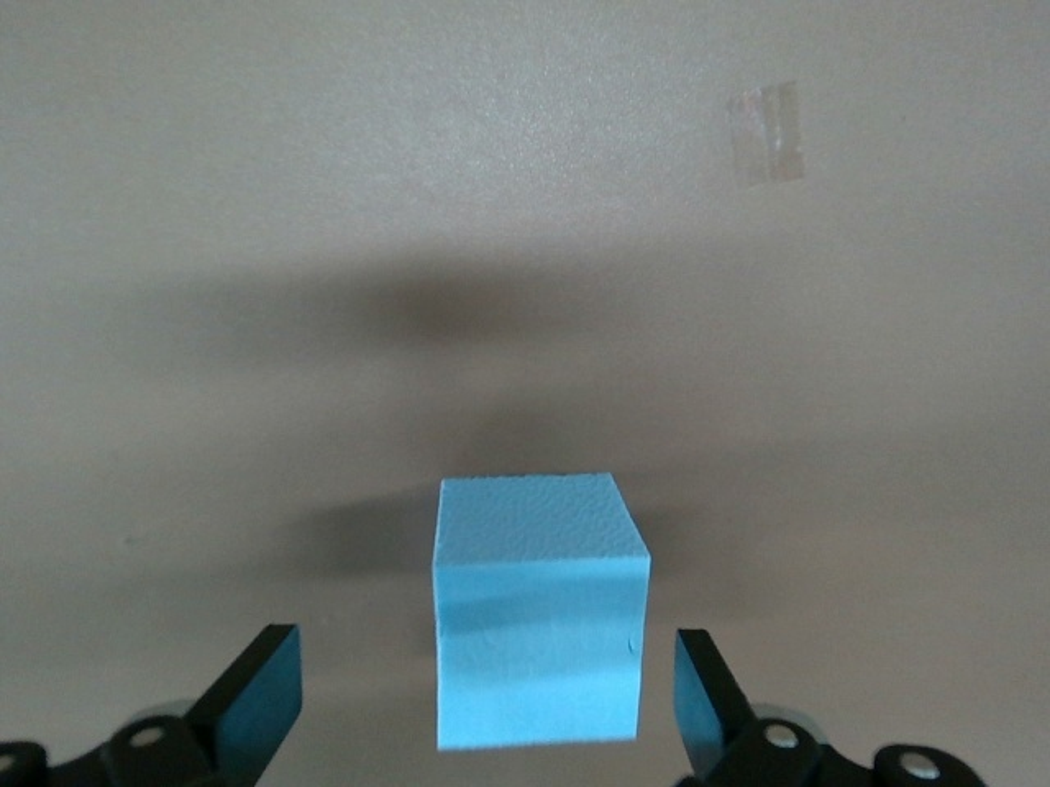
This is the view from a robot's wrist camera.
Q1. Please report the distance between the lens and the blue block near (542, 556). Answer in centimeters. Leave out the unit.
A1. 17.9

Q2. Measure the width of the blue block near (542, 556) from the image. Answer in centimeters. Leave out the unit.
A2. 5.9

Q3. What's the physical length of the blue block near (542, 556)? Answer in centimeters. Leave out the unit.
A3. 8.4

